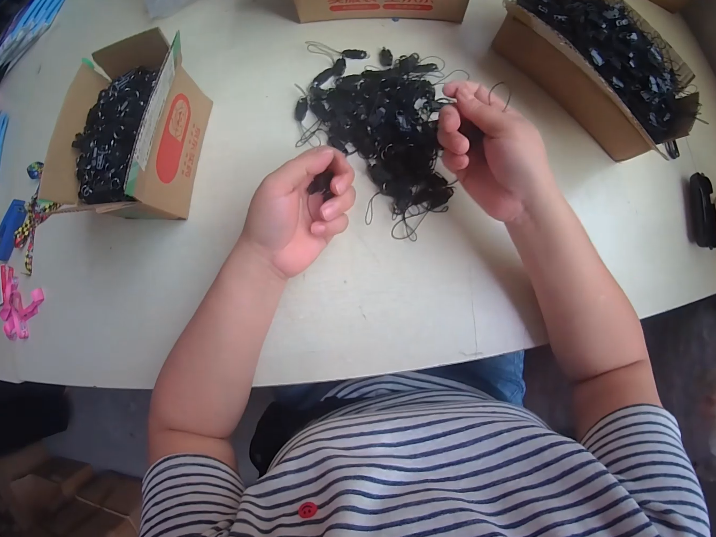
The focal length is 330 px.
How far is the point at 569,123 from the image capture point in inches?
11.71

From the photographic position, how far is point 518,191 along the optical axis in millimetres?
214

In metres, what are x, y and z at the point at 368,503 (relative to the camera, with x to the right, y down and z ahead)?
(0.004, 0.156, 0.179)

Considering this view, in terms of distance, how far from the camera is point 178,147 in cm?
27.8

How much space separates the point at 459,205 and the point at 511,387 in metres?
0.305

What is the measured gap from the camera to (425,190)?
0.307 metres

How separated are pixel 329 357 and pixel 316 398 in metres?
0.147

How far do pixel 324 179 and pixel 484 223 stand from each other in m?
0.161

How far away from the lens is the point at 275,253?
0.248 metres

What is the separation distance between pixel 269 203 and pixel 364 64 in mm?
212

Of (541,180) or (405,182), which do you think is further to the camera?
(405,182)

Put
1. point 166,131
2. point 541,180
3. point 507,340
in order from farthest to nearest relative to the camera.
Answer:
point 507,340, point 166,131, point 541,180

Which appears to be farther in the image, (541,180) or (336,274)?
(336,274)

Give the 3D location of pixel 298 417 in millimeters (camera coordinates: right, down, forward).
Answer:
(-86, 209, 427)

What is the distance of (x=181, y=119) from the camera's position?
0.888 ft

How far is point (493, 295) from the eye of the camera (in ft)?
0.999

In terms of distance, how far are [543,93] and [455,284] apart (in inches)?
9.84

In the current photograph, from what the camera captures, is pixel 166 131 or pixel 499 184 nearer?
pixel 499 184

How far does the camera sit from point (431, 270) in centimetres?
31.0

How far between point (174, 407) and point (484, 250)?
1.078 feet

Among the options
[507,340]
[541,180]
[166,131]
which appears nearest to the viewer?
[541,180]

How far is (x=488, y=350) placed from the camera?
0.986 ft

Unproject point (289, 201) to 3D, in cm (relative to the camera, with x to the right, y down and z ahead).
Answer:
(-5.1, -4.9, 23.8)
